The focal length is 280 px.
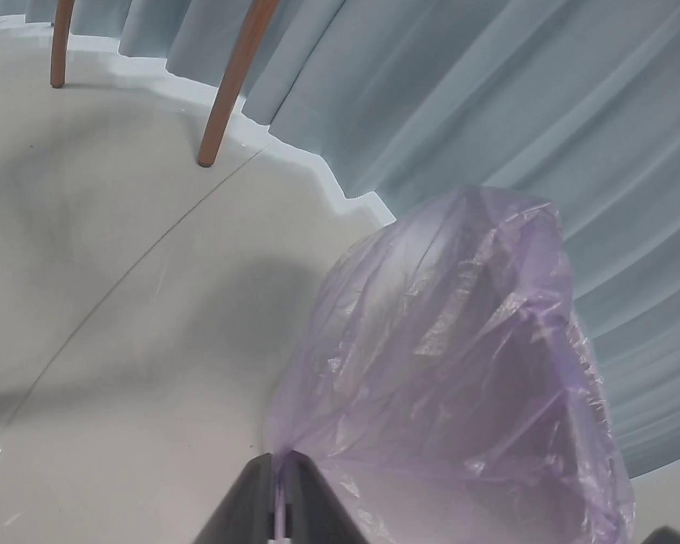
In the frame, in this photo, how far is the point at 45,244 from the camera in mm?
180

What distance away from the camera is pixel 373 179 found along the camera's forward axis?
0.559 metres

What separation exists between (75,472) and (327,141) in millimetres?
649

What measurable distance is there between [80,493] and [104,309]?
163 mm

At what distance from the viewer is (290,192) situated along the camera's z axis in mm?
493

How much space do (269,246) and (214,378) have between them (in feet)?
0.664

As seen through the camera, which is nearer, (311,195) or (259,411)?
(259,411)

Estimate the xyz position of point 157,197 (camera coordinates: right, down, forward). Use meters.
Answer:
(-0.226, -0.103, 0.304)

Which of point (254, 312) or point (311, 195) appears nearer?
point (254, 312)

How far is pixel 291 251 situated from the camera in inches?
15.90

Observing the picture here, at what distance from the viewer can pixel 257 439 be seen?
22.4 centimetres

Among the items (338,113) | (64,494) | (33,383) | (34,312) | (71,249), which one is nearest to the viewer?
(64,494)

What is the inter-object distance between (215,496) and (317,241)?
1.239 ft

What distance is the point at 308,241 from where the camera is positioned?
44.2 cm

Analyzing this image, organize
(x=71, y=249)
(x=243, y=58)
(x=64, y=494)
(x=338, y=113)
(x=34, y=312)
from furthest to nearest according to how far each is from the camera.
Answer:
(x=338, y=113)
(x=243, y=58)
(x=71, y=249)
(x=34, y=312)
(x=64, y=494)

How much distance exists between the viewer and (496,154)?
49.8cm

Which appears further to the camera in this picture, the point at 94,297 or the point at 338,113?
the point at 338,113

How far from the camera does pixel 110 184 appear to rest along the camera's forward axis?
268 mm

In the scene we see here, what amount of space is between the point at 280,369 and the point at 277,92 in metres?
0.477

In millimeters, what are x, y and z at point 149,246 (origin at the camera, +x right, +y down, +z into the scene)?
(-206, -35, 261)

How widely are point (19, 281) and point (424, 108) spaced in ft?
1.902

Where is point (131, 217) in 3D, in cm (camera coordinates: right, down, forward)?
(-23.5, -7.2, 26.4)

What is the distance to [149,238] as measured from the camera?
0.266 meters
